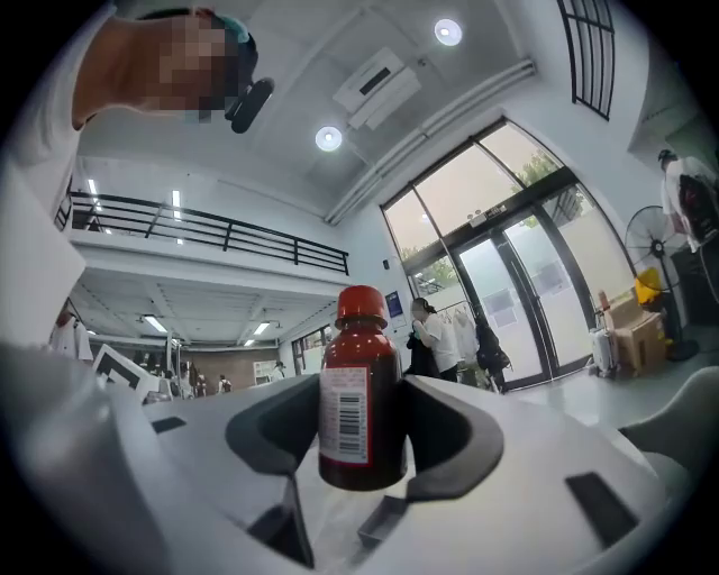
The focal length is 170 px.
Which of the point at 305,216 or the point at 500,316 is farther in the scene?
the point at 305,216

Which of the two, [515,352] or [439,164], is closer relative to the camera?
[515,352]

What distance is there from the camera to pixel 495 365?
1.730 m

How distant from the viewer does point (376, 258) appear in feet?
11.437

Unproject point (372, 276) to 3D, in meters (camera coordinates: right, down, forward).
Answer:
(0.189, -0.316, 3.521)

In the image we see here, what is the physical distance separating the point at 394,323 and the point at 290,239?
103.89 inches

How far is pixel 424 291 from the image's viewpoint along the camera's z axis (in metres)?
3.032

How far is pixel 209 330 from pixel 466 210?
697.9 cm

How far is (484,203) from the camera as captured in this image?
90.91 inches

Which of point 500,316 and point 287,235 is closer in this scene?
point 500,316

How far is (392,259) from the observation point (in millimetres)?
3221

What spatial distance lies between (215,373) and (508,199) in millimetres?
9164

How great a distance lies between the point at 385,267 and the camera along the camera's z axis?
327.1cm

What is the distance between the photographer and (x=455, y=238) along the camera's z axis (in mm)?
2626

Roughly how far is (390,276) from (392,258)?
1.169 feet

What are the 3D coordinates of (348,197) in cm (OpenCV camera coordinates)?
(-34.5, -225.3, 369.9)

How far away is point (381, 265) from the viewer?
11.119ft

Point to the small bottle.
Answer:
(360, 394)
